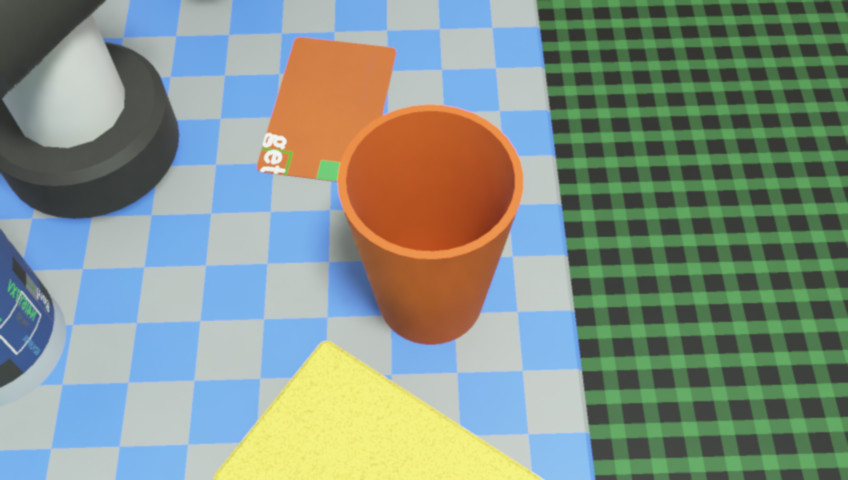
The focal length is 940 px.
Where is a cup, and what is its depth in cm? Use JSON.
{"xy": [430, 206], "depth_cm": 39.5}
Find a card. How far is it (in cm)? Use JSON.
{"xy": [324, 105], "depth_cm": 46.8}
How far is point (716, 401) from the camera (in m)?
1.065
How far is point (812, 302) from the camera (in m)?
1.127
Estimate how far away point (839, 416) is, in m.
1.055
